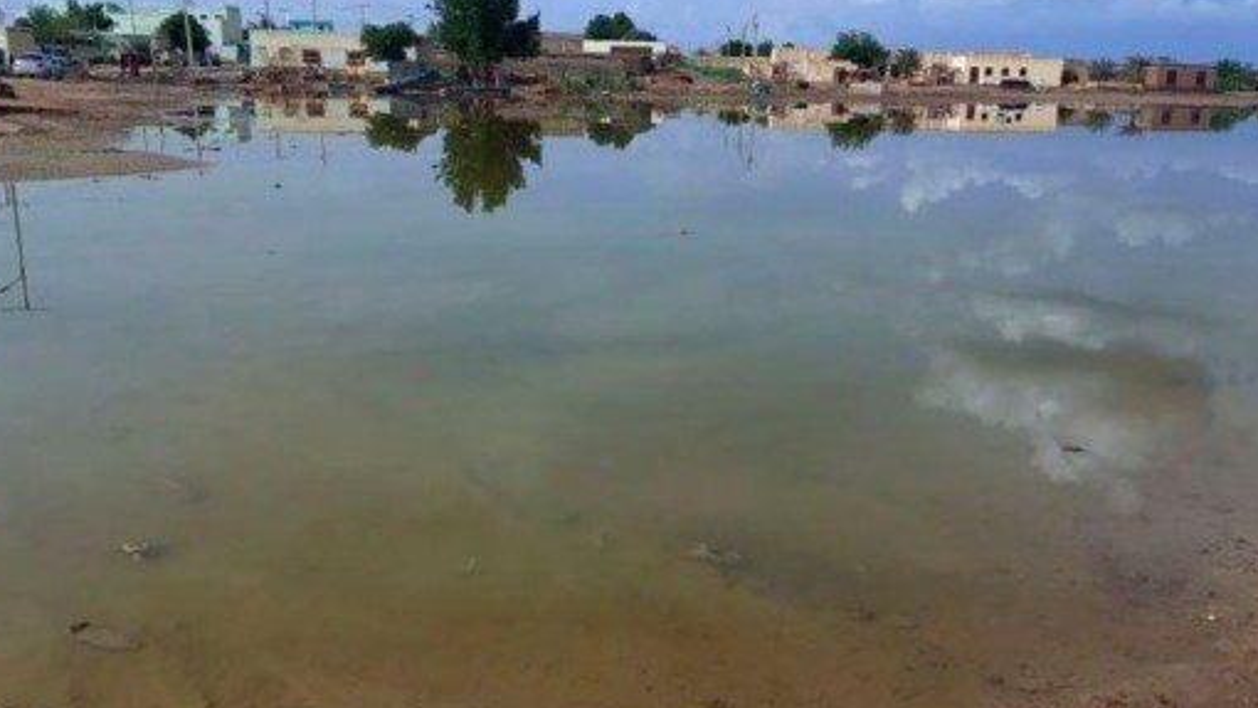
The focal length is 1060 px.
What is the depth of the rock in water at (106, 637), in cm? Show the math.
Endpoints: (68, 626), (135, 648)
True size ~ 37.7 cm
Size in the image = sqrt((135 - 68)**2 + (648 - 626)**2) = 71 px
Depth = focal length * true size / size in the image = 1060 * 37.7 / 71 = 562.8 cm
